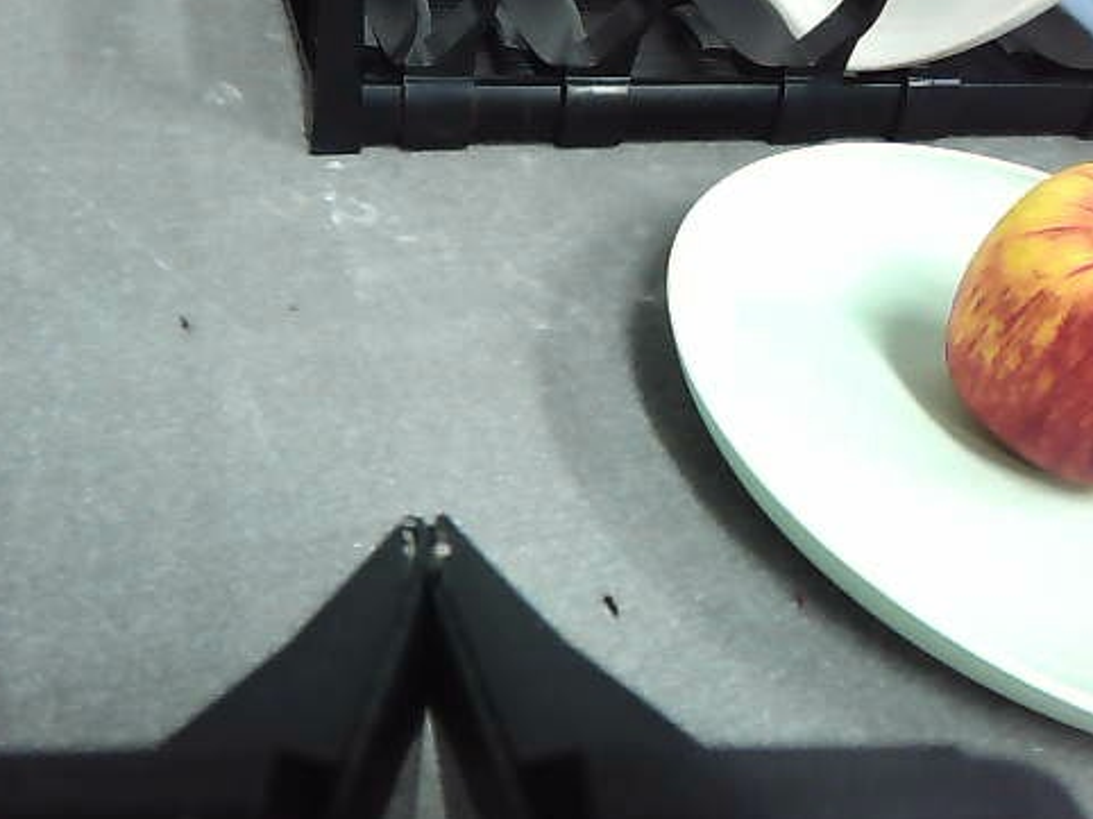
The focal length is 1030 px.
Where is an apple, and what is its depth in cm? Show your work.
Location: (1055, 321)
Endpoints: (1039, 184), (1039, 466)
Apparent size = 466 - 184 = 282 px
Real size ≈ 6.7 cm
Distance from the camera = focal length · real size / apparent size = 1030 · 6.7 / 282 = 24.5 cm
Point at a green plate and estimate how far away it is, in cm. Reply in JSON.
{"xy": [794, 345], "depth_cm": 28.4}
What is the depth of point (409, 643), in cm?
10.7
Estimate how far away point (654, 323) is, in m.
0.289
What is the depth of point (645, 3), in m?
0.334
